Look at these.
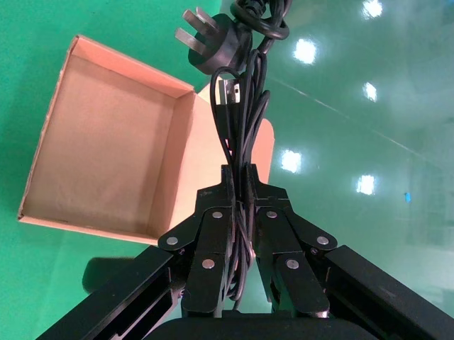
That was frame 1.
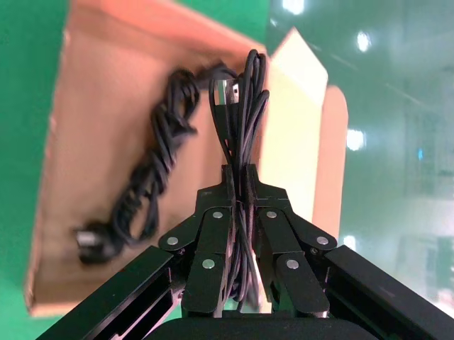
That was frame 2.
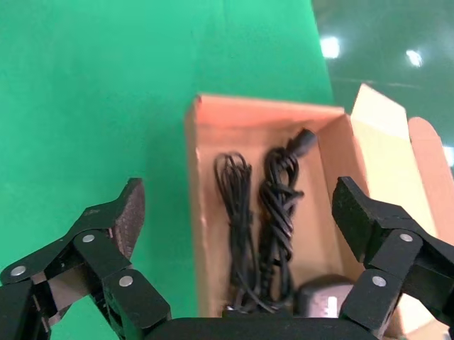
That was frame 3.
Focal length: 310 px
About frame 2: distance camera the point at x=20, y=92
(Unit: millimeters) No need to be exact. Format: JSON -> {"estimate_mm": 215}
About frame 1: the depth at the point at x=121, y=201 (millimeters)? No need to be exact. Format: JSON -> {"estimate_mm": 430}
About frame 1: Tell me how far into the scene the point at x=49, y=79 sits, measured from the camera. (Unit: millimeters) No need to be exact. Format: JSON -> {"estimate_mm": 394}
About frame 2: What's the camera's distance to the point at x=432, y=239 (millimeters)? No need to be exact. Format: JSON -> {"estimate_mm": 654}
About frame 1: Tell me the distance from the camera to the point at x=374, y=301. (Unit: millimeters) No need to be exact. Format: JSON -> {"estimate_mm": 81}
